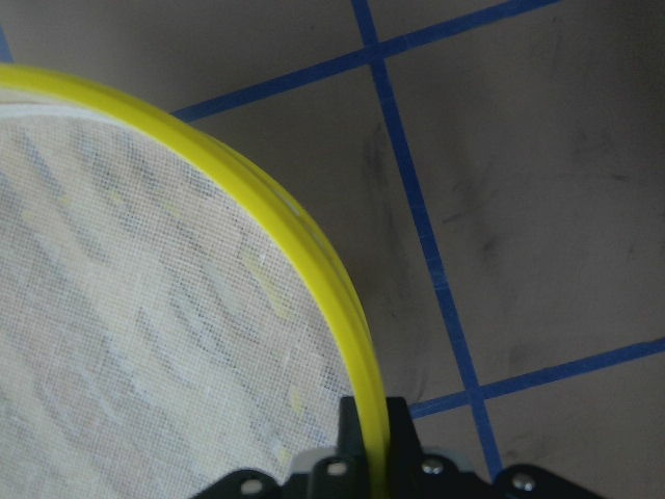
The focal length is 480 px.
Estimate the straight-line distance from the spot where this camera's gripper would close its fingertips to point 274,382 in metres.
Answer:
0.038

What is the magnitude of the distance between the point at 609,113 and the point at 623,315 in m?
0.132

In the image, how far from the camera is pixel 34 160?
171 millimetres

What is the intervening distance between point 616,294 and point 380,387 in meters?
0.254

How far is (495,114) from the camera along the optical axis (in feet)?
1.018

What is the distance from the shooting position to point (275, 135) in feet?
1.046

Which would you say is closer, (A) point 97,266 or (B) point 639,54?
(A) point 97,266

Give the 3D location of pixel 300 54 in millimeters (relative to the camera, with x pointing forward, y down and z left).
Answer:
(314, -126, 25)

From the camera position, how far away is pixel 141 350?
189mm

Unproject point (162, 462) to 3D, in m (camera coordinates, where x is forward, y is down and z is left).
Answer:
(0.191, 0.086, 0.070)

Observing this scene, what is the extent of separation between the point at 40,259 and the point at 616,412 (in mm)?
347

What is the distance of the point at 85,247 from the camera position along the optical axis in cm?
18.1

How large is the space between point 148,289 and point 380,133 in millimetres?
189

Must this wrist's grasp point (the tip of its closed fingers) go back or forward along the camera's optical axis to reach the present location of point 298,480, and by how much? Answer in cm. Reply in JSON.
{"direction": "back", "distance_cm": 4.5}

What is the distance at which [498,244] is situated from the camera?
0.316 meters

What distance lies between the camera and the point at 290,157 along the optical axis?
320 millimetres

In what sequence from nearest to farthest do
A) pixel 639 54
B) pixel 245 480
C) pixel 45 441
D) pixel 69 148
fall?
pixel 245 480 → pixel 69 148 → pixel 45 441 → pixel 639 54

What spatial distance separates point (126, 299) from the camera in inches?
7.30

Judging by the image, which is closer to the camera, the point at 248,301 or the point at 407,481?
the point at 407,481

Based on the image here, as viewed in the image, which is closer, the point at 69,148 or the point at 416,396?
the point at 69,148

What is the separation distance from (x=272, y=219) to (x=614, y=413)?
1.014ft

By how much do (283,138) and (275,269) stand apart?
0.583 ft

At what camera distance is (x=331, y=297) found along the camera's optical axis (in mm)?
122

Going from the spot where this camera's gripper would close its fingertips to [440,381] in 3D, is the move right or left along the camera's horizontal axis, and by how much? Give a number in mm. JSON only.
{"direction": "right", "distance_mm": 58}

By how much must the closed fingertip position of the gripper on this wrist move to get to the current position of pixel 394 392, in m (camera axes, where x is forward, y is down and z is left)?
(0.168, 0.040, -0.027)

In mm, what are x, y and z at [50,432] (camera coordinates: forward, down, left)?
(195, 76, 118)

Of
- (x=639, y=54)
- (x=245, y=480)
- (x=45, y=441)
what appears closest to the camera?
(x=245, y=480)
